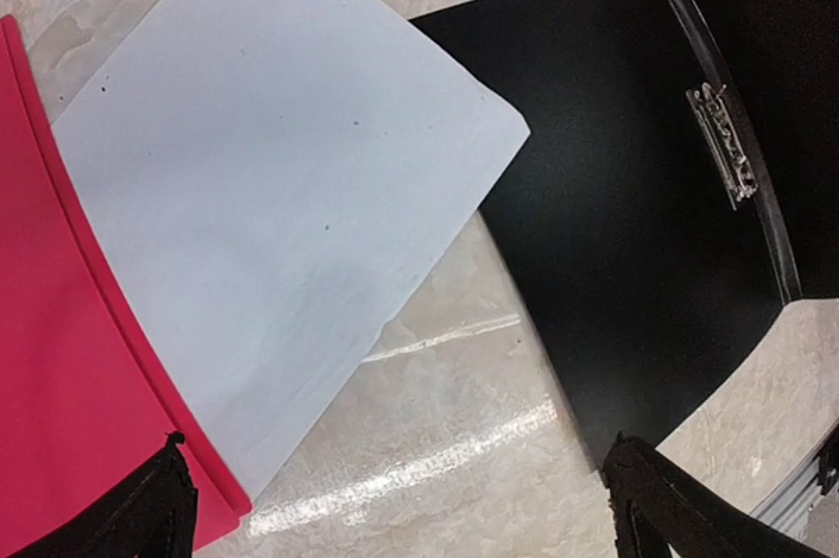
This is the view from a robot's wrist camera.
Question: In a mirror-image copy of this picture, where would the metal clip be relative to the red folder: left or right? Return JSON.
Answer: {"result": "left"}

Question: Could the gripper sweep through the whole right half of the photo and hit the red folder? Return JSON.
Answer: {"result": "no"}

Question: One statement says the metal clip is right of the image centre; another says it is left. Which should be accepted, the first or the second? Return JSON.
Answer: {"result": "the first"}

